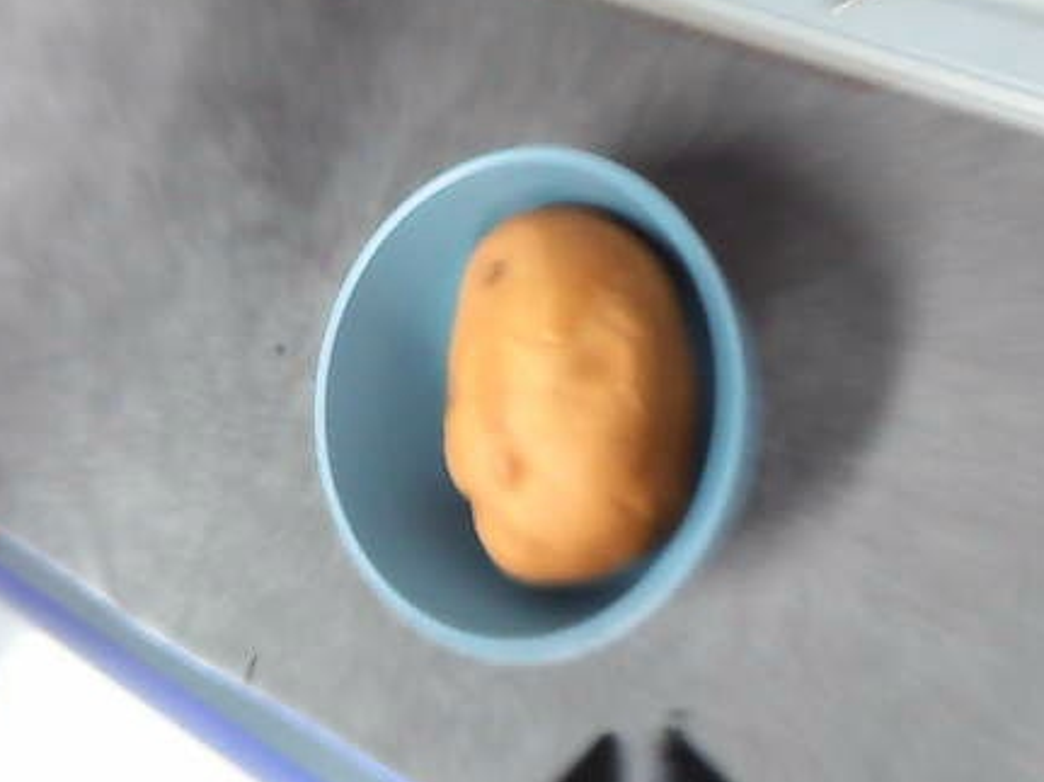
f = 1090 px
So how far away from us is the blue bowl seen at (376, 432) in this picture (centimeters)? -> Approximately 29.5 centimeters.
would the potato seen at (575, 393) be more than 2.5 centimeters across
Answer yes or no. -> Yes
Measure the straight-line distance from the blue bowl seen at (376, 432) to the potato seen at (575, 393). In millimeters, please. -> approx 72 millimeters
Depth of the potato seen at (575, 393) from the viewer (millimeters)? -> The camera is 251 millimeters from the potato seen at (575, 393).
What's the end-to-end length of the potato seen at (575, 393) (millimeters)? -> Maybe 92 millimeters.
